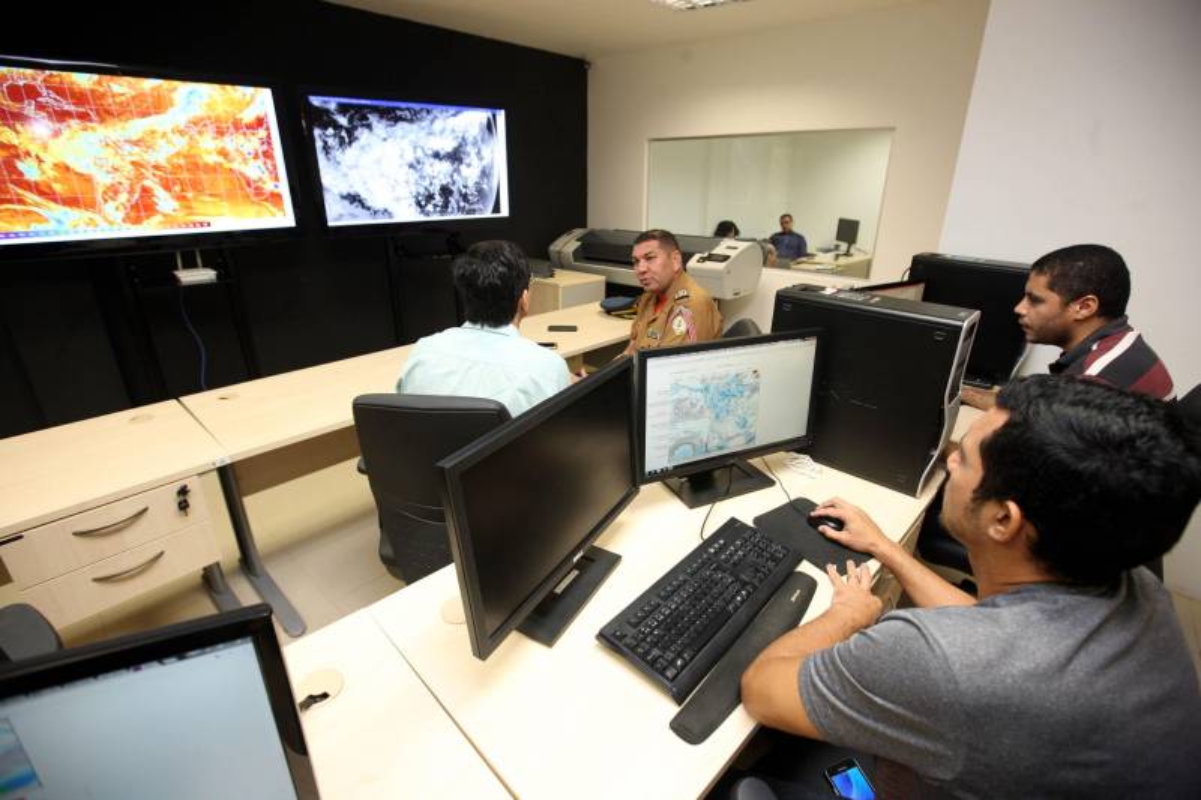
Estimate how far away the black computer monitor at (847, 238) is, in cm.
537.1
